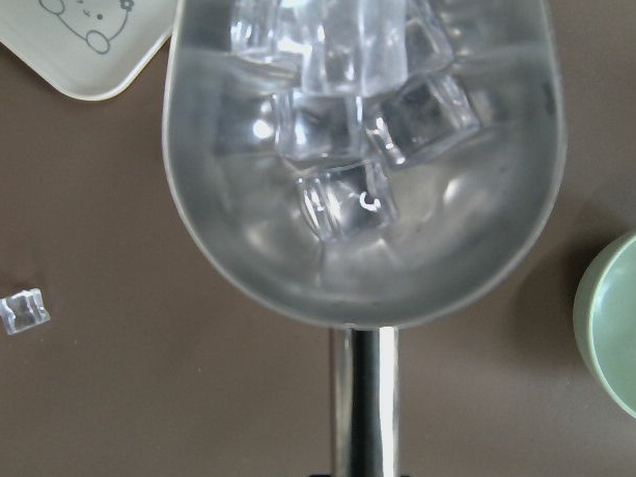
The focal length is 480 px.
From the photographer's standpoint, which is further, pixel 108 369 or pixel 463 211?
pixel 108 369

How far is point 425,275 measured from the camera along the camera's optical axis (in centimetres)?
12.2

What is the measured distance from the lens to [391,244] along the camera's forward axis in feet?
0.379

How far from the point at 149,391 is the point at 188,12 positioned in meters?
0.294

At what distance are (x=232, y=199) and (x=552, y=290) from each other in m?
0.296

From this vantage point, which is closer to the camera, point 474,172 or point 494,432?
point 474,172

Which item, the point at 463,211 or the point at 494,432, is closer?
the point at 463,211

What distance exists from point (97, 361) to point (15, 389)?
0.061 m

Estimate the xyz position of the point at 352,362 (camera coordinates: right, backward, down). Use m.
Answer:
(0.006, -0.081, 0.021)

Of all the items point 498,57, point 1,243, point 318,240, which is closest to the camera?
point 318,240

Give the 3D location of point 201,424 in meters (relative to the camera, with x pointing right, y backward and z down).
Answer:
(-0.082, -0.338, 0.132)

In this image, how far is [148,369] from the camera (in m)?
0.337

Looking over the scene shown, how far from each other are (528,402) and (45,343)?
0.345 metres

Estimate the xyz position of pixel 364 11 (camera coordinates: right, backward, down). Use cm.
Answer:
(1.0, -10.2, -4.8)

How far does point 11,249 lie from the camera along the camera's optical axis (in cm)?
33.5

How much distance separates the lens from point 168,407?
0.338 m

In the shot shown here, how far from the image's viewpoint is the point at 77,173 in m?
0.335

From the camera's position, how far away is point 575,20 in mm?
338

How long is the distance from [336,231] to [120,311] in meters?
0.271

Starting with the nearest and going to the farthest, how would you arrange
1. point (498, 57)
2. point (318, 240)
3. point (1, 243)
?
point (318, 240) → point (498, 57) → point (1, 243)

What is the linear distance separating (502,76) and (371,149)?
5.8 centimetres

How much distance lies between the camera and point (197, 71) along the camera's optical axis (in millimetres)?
112

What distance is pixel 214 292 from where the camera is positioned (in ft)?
1.108
